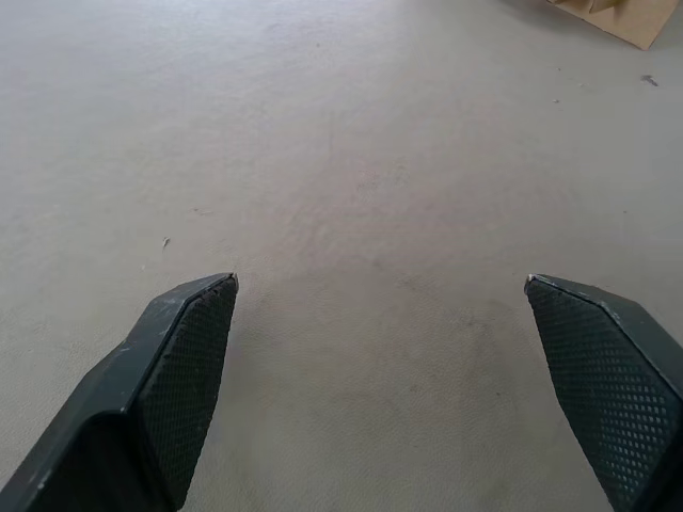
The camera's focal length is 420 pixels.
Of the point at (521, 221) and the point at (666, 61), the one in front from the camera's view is the point at (521, 221).
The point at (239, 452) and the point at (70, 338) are 1.9in apart.
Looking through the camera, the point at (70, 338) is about 3.9in away.
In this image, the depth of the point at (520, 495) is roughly 3.4in.
